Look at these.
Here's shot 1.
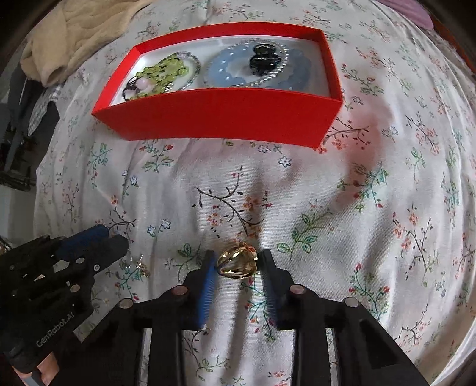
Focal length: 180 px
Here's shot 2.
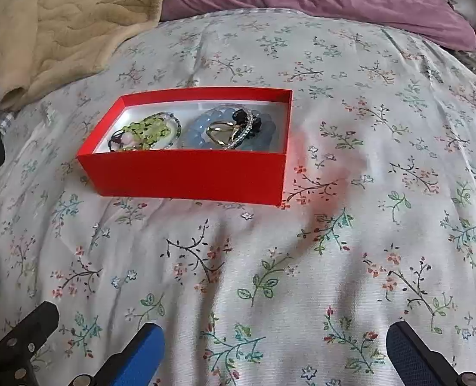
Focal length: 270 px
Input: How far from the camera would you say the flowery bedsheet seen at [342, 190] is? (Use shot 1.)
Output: 0.114 metres
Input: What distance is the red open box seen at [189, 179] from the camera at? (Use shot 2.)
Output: 0.207 metres
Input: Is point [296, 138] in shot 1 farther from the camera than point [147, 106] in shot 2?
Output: No
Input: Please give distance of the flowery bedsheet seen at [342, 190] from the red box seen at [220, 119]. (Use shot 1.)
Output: 0.096 metres
